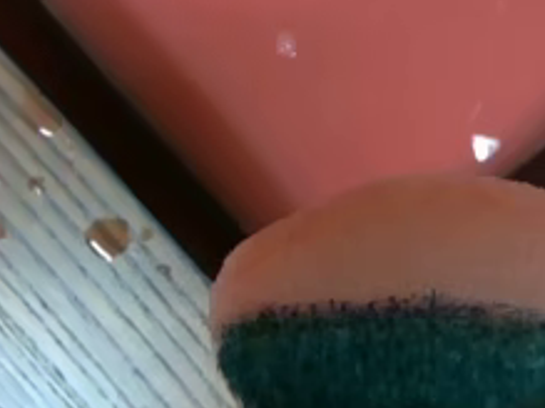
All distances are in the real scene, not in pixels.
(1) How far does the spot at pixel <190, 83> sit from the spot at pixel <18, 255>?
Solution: 0.078 metres
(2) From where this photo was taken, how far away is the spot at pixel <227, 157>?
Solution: 0.247 metres
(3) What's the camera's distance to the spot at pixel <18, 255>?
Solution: 0.270 metres
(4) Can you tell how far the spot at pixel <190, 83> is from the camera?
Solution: 0.244 metres
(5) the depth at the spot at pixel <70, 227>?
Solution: 0.265 metres
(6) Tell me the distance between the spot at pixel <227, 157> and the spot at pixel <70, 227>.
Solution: 0.055 metres
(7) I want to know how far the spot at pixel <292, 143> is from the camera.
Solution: 0.243 metres
